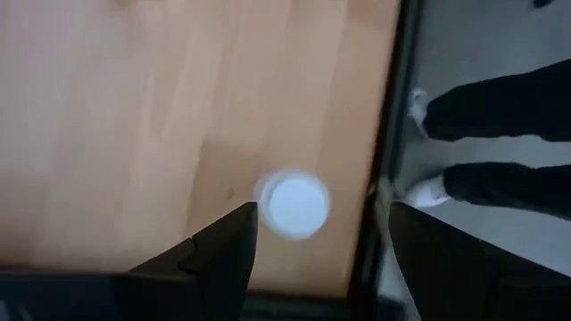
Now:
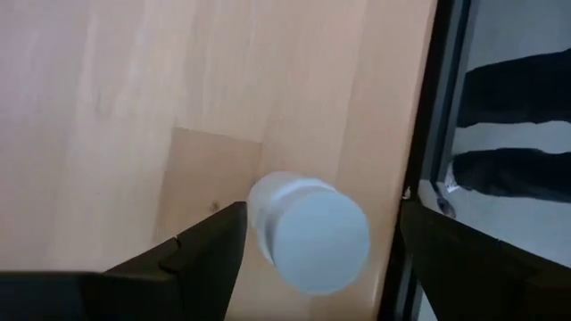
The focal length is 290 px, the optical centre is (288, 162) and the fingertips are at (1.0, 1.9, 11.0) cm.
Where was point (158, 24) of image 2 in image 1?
[194, 69]
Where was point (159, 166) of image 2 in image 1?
[192, 166]
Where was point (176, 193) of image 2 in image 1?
[203, 185]
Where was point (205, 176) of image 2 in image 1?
[224, 172]
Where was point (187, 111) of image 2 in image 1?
[213, 127]
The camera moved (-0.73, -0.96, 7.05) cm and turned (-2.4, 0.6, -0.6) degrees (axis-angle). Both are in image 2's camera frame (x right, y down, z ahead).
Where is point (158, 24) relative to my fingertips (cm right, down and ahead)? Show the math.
In image 1: (194, 69)
Lens distortion: small
Without the rotation = (194, 69) rotated by (2.4, -0.6, 0.6) degrees = (190, 54)
Shift in x = 190 − 158 = 32 px
Pixels from centre = 190 − 288 = -98 px
Depth = (focal length × move right − pixels from centre × move ahead) ÷ shift = (290 × (-0.73) − (-98) × 7.05) ÷ 32 = (-211.7 − (-690.9)) ÷ 32 = 479.2 ÷ 32 = 15.0 cm
Right of the camera = (x − centre x) × depth ÷ focal length = (158 − 288) × 15.0 ÷ 290 = -6.7 cm
Down from the camera = (y − centre y) × depth ÷ focal length = (24 − 162) × 15.0 ÷ 290 = -7.1 cm
From the fingertips = (right, down, depth) − fingertips = (-6.7, -7.1, 15.0) − (1.0, 1.9, 11.0) = (-7.7, -9.0, 4.0) cm
Between the fingers? no
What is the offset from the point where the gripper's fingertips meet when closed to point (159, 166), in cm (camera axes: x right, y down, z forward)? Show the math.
In image 1: (192, 166)
Lens distortion: small
Without the rotation = (192, 166) rotated by (2.4, -0.6, 0.6) degrees = (189, 153)
Shift in x = 189 − 159 = 30 px
Pixels from centre = 189 − 288 = -99 px
Depth = (focal length × move right − pixels from centre × move ahead) ÷ shift = (290 × (-0.73) − (-99) × 7.05) ÷ 30 = (-211.7 − (-697.95)) ÷ 30 = 486.25 ÷ 30 = 16.2 cm
Right of the camera = (x − centre x) × depth ÷ focal length = (159 − 288) × 16.2 ÷ 290 = -7.2 cm
Down from the camera = (y − centre y) × depth ÷ focal length = (166 − 162) × 16.2 ÷ 290 = 0.2 cm
From the fingertips = (right, down, depth) − fingertips = (-7.2, 0.2, 16.2) − (1.0, 1.9, 11.0) = (-8.2, -1.7, 5.2) cm
Between the fingers? no
